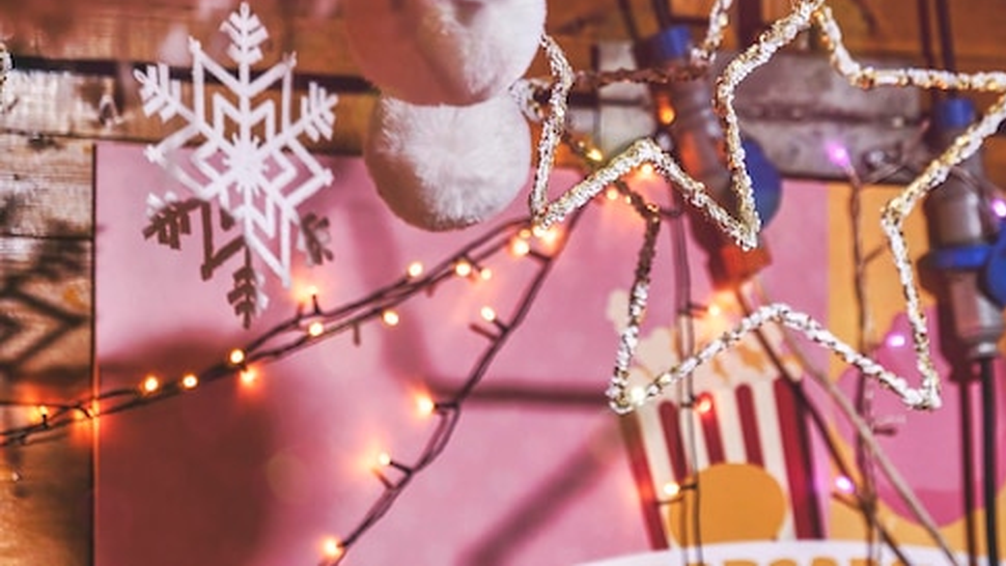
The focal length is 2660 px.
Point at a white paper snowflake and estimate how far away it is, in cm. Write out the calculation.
Pixel: (243, 137)
Edges: (191, 38), (287, 283)
Size in the image = √((287 - 191)² + (283 - 38)²) = 263 px
True size ≈ 15.1 cm
Distance from the camera = focal length · true size / size in the image = 2660 · 15.1 / 263 = 152.7 cm
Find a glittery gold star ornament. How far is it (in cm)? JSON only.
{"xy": [890, 210], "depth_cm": 138.3}
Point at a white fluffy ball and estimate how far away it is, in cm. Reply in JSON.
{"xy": [451, 17], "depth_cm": 122.8}
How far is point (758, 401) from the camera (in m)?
1.59
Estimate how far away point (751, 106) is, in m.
1.62
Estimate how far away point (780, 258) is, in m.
1.61
